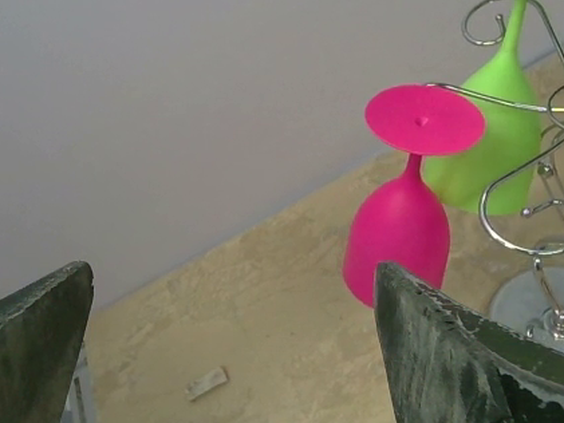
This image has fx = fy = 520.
<question>Camera distance of the spot at (62, 245)? In cm, please.</question>
<answer>approximately 68.0 centimeters</answer>
<question>Camera distance of the spot at (390, 97)? In cm, please.</question>
<answer>approximately 35.8 centimeters</answer>
<question>Camera distance of the spot at (553, 54)? In cm, please.</question>
<answer>approximately 80.4 centimeters</answer>
<question>Camera distance of the spot at (87, 4)? In cm, please.</question>
<answer>approximately 50.0 centimeters</answer>
<question>Camera distance of the spot at (31, 135)? In cm, please.</question>
<answer>approximately 56.4 centimeters</answer>
<question>Camera distance of the spot at (181, 165)? In cm, please.</question>
<answer>approximately 67.5 centimeters</answer>
<question>What is the distance between the camera and the spot at (48, 12)? In cm, please.</question>
<answer>approximately 48.9 centimeters</answer>
